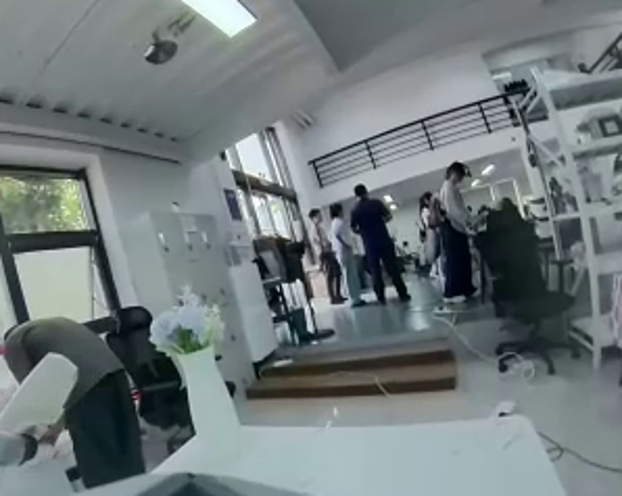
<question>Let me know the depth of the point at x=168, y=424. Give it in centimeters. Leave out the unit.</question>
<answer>150.4</answer>
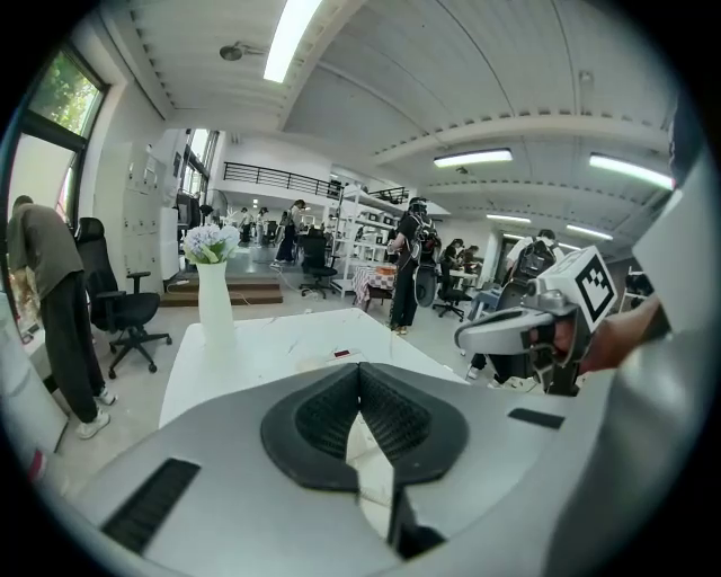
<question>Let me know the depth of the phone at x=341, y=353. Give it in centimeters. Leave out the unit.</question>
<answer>38.7</answer>
